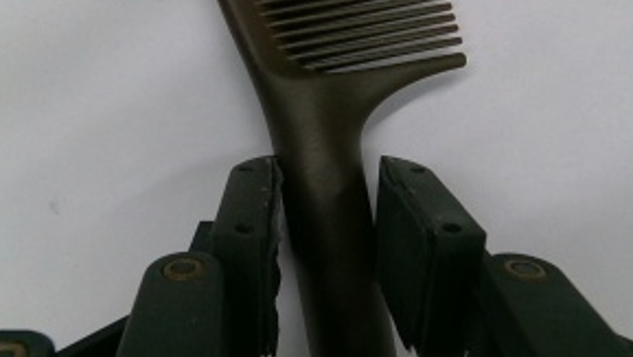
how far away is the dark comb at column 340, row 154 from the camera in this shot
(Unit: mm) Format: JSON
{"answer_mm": 95}
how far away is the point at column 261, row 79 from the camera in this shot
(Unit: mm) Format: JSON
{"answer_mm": 96}
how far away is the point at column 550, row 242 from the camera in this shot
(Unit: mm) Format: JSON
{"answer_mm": 110}
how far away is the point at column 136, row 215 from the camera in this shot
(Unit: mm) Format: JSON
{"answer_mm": 112}
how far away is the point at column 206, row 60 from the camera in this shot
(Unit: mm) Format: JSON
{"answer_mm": 111}
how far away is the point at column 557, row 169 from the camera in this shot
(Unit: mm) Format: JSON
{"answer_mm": 110}
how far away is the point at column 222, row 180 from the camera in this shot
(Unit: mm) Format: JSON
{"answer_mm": 111}
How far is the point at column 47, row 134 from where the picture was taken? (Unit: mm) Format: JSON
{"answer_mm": 112}
